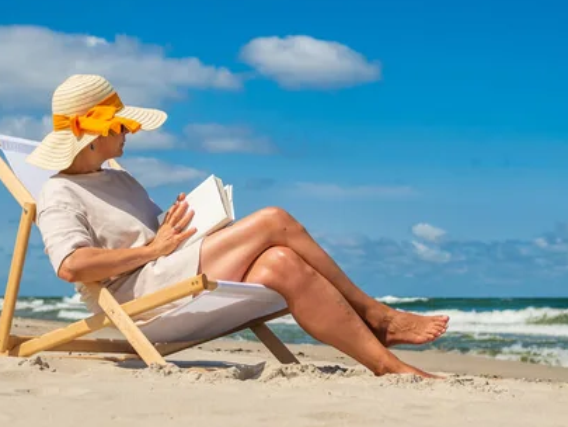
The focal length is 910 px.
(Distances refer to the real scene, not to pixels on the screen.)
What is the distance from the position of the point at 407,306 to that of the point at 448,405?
31377 mm

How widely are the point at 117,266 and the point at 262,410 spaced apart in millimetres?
1473

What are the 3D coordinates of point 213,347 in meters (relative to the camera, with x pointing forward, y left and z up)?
(8.68, 0.67, -1.28)

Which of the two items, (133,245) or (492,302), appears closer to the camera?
(133,245)

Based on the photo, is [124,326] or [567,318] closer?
[124,326]

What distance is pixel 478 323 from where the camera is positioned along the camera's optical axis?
2196 cm

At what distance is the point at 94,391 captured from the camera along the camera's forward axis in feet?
11.3

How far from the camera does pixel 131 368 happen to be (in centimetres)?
434

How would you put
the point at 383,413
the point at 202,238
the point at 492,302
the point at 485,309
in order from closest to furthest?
1. the point at 383,413
2. the point at 202,238
3. the point at 485,309
4. the point at 492,302

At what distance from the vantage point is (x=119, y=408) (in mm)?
3035

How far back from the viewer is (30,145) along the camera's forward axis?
207 inches

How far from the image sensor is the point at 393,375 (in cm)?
401

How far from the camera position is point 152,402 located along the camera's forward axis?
318cm

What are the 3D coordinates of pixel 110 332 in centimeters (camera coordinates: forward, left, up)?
(1249, 239, -163)

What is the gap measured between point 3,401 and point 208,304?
136cm

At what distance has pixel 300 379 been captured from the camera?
3.99m

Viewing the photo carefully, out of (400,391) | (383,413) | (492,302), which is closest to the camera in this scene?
(383,413)

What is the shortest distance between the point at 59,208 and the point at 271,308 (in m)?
1.14

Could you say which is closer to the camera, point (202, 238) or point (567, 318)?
point (202, 238)

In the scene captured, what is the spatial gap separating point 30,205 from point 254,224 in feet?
3.84

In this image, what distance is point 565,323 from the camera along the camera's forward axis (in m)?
19.6

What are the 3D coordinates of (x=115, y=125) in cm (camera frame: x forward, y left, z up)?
(452, 84, 44)

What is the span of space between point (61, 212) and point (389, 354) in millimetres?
1699
